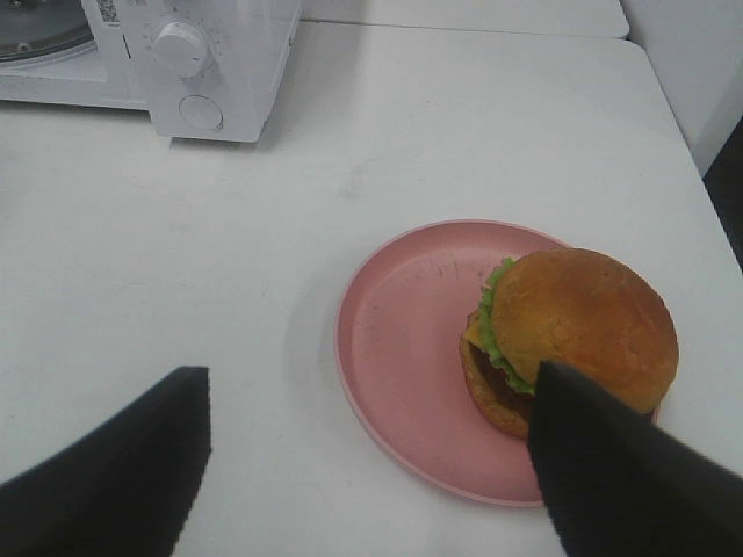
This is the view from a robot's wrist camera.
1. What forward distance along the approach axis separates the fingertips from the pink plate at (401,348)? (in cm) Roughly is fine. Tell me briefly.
25 centimeters more.
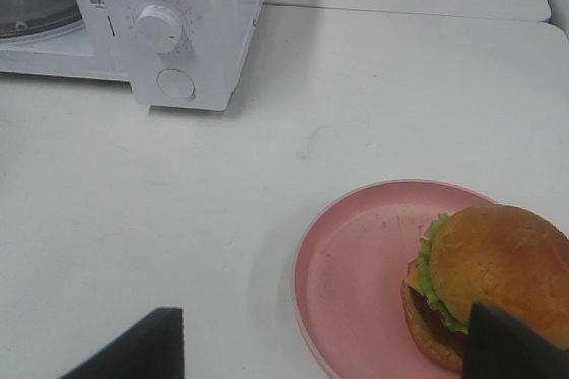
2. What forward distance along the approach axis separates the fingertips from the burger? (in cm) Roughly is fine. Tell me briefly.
17 centimeters more.
